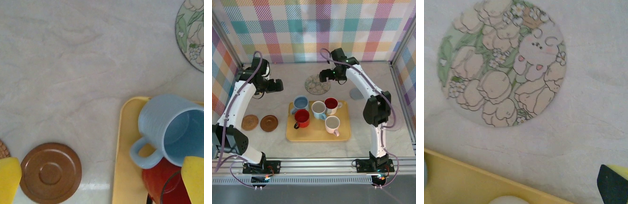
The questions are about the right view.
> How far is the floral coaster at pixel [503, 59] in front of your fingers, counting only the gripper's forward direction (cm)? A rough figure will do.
19 cm
